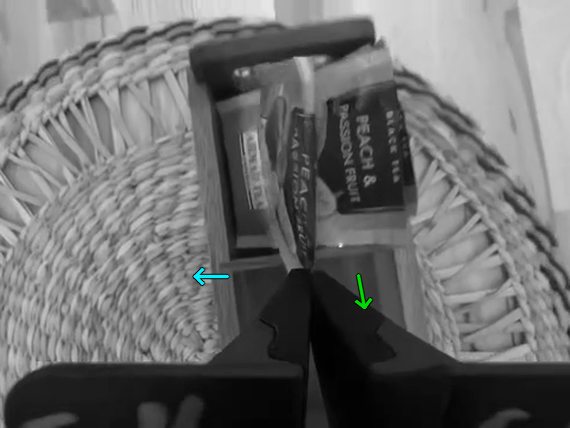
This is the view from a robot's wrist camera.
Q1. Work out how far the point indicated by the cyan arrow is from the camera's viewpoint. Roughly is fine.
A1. 20 centimeters

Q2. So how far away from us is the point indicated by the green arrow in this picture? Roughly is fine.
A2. 8 centimeters

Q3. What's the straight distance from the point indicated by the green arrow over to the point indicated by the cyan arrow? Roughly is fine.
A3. 14 centimeters

